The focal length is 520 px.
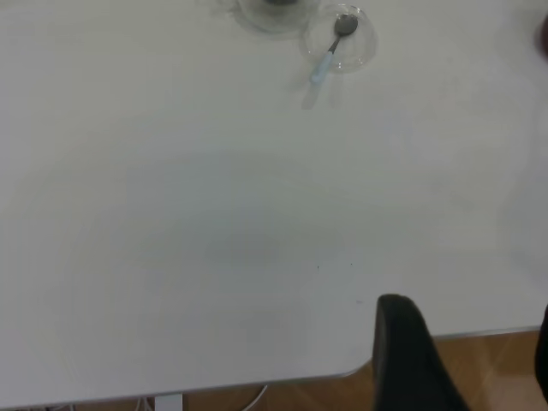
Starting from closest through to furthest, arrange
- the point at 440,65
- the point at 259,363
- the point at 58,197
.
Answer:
the point at 259,363
the point at 58,197
the point at 440,65

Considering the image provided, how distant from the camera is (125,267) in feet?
1.602

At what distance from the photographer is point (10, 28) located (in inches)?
23.84

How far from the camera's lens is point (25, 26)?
1.991ft

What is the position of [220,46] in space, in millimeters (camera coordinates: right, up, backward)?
(-68, 190, -605)

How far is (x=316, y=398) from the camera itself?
1448 mm

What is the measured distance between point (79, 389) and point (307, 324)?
0.657 feet

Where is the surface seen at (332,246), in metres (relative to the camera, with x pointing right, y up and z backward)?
(0.051, -0.033, -0.504)

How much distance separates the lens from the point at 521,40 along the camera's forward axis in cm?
62.4

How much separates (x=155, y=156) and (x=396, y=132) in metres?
0.255

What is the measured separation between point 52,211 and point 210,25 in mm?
280

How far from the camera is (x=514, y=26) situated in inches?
24.93

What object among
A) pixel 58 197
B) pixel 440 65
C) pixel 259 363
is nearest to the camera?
pixel 259 363

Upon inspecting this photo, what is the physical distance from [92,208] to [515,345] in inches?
53.74

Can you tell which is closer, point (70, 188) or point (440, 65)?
point (70, 188)

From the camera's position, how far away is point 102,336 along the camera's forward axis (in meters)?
0.461

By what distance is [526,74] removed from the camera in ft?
1.975

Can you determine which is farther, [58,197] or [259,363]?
[58,197]

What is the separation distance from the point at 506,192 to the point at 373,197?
13.5cm

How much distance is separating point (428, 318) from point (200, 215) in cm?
23.5

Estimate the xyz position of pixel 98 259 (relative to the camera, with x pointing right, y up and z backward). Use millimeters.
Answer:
(-168, -45, -491)

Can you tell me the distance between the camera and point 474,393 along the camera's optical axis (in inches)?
56.96
